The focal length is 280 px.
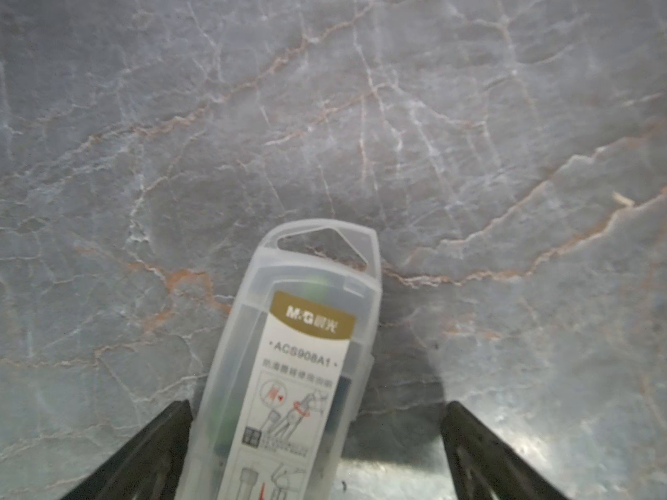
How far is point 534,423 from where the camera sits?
0.10 metres

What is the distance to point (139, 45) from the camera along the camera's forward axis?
92mm

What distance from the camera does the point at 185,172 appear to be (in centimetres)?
9.4

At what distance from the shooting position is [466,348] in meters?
0.10

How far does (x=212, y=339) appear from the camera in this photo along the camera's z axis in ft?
0.32

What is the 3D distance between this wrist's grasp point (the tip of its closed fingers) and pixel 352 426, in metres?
0.01

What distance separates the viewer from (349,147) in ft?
0.31

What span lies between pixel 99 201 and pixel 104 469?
7.8 centimetres

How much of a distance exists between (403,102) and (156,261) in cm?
9.9

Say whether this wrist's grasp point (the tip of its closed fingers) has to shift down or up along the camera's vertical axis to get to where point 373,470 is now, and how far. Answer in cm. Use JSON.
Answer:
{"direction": "down", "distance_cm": 2.1}

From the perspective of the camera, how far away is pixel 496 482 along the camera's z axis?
69 mm

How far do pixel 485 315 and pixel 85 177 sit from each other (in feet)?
0.48

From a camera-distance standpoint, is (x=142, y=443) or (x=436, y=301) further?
(x=436, y=301)

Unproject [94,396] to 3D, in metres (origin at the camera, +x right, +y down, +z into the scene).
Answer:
(-0.087, 0.050, 0.096)

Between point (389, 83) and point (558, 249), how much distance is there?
0.08 metres

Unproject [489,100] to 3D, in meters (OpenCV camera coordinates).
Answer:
(0.050, -0.046, 0.095)

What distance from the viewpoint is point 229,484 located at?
79 mm

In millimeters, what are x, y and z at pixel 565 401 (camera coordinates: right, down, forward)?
(78, 48, 99)

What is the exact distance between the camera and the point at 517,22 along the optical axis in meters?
0.10

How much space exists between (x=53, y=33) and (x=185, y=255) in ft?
0.28

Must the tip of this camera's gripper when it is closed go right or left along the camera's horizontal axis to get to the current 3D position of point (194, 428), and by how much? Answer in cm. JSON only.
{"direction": "left", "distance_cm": 3.8}

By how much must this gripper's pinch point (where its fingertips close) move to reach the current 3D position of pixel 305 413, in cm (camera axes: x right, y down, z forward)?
(-0.2, -0.8, -1.7)

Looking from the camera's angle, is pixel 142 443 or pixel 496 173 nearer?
pixel 142 443

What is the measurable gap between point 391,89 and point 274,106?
3.9 cm
